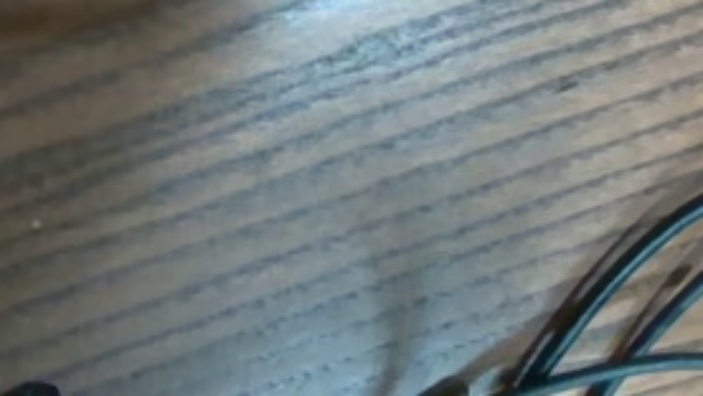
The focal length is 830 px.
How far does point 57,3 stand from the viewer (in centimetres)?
15.2

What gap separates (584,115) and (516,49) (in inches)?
0.85

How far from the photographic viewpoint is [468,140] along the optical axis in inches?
6.70

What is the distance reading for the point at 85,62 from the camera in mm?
155

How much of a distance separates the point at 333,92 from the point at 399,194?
0.083 feet

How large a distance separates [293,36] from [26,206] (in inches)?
2.26

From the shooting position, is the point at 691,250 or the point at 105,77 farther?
the point at 691,250

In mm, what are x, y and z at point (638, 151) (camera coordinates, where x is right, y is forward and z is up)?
(64, 176, 10)

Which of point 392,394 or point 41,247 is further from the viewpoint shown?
point 392,394

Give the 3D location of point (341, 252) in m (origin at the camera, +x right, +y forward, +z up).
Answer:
(-0.001, 0.173, -0.011)

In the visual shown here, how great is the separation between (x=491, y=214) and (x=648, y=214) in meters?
0.038

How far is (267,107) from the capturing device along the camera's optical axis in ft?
0.532

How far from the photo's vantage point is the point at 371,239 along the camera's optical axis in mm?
173

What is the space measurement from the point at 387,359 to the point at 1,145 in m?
0.086

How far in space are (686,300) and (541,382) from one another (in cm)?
4.0

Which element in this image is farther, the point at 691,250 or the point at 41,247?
the point at 691,250

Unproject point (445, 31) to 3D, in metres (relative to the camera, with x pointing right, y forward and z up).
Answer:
(0.019, 0.163, 0.033)

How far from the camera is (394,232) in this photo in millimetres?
174

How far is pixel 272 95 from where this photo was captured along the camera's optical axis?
6.36 inches

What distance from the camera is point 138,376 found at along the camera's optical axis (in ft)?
0.571

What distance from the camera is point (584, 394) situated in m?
0.193
